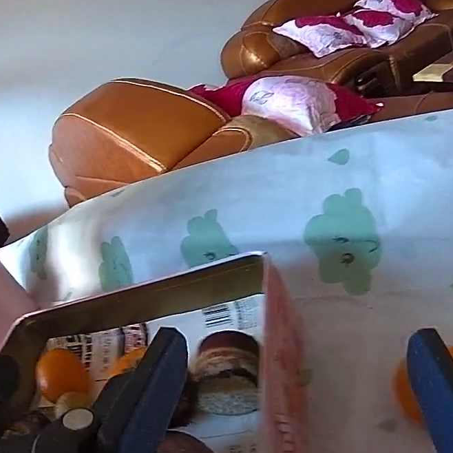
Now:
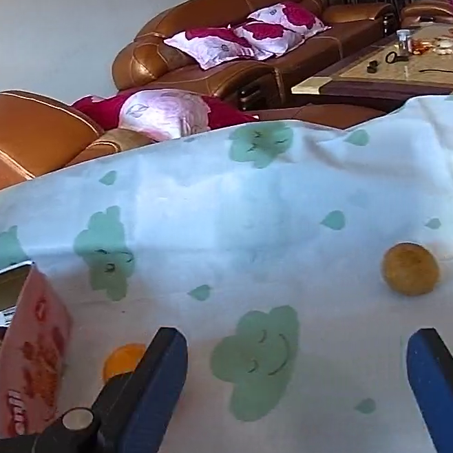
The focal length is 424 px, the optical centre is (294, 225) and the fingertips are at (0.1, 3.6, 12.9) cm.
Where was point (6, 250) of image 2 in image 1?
[200, 238]
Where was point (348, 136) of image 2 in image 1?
out of view
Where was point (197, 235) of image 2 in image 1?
out of view
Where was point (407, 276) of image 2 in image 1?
out of view
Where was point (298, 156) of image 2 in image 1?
out of view
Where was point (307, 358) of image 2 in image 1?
out of view
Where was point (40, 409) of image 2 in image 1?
[299, 432]
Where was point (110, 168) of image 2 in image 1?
[338, 146]
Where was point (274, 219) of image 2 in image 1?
out of view
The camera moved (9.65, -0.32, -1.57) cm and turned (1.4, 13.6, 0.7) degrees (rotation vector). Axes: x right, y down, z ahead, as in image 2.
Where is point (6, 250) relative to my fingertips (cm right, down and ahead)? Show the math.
Match in image 1: (200, 238)
Lens distortion: too large to triangulate
Depth by eye ≈ 27.2 cm
Right of the camera ≈ -22.3 cm
Down from the camera ≈ 2.0 cm
Offset = (right, down, depth) - fingertips = (-22.3, 2.0, 27.2) - (0.1, 3.6, 12.9) = (-22.4, -1.6, 14.3) cm
Would the fingertips close on that exact spot? no
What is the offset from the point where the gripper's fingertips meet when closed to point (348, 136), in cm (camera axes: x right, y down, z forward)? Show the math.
Match in image 1: out of view, so can't triangulate
Depth by eye ≈ 24.8 cm
Right of the camera = (x - centre x) · depth / focal length = (348 - 294) · 24.8 / 424 = 3.2 cm
Down from the camera = (y - centre y) · depth / focal length = (136 - 225) · 24.8 / 424 = -5.2 cm
Offset = (right, down, depth) - fingertips = (3.2, -5.2, 24.8) - (0.1, 3.6, 12.9) = (3.1, -8.8, 11.9) cm
Would the fingertips close on that exact spot? no
